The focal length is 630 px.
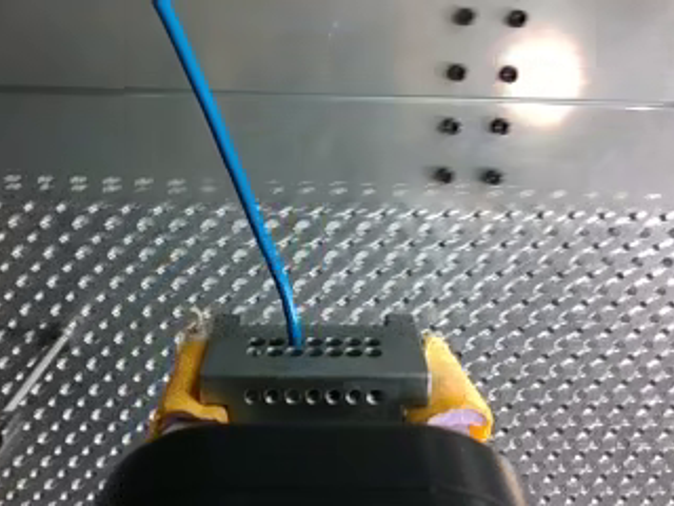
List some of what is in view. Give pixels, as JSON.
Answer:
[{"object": "thin blue cable", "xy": [228, 159]}]

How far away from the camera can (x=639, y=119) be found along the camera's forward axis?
397 millimetres

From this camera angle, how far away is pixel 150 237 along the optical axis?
0.401 metres

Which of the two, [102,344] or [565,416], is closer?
[102,344]

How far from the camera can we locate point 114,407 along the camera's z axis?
43.9cm

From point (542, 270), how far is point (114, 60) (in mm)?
297

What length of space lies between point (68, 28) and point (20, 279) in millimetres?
161

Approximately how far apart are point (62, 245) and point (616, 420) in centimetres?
40.3

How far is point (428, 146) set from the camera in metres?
0.394

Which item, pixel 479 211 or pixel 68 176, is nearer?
pixel 68 176

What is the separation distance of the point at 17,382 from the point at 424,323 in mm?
282

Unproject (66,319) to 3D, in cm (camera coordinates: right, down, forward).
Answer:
(-18.1, 4.4, 41.5)

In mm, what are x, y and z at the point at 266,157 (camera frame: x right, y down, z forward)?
(-43, -59, 389)

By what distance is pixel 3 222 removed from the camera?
391 mm

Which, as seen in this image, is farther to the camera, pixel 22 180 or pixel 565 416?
pixel 565 416

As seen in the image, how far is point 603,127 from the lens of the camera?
39.7cm

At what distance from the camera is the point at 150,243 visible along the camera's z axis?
402mm

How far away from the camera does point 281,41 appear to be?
36.8 centimetres
